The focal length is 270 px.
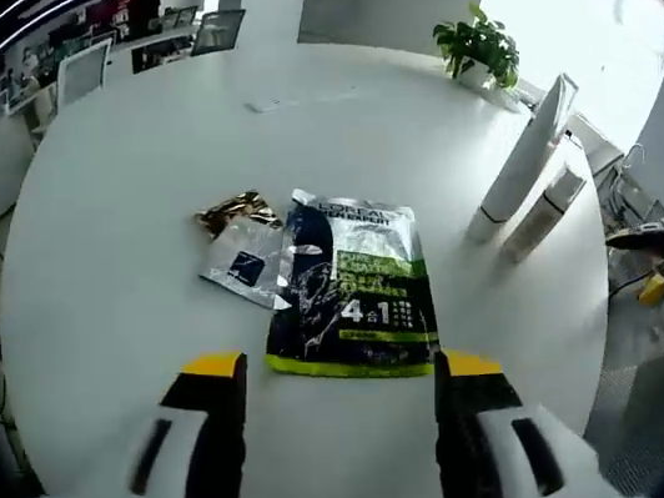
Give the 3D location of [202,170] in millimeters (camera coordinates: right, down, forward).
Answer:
(-140, -82, 250)

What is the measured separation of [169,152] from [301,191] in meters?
0.18

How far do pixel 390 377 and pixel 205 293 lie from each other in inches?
5.44

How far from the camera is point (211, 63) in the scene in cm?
54.0

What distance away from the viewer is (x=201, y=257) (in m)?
0.19

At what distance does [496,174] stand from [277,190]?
33.0cm

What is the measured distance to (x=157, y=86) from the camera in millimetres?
416

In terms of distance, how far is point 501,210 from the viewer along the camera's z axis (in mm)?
206

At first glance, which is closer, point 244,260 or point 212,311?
point 212,311

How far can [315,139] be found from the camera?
31.2cm

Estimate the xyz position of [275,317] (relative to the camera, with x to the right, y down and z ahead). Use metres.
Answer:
(-0.037, 0.045, 0.164)

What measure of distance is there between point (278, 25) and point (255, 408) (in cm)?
305.7

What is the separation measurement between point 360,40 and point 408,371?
326.1 cm

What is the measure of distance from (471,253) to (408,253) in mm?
71

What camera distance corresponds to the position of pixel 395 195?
264mm

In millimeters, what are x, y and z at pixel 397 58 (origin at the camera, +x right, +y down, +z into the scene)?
(272, -810, 880)

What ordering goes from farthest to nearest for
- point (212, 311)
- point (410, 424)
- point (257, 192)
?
point (257, 192)
point (212, 311)
point (410, 424)

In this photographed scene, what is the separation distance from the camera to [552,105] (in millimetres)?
119

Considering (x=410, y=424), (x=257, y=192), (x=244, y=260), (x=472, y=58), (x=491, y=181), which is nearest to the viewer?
(x=410, y=424)

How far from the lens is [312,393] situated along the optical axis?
142 millimetres

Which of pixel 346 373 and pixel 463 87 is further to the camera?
pixel 463 87

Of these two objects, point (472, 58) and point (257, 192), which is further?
point (472, 58)

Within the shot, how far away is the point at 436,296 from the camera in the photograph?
0.20 m
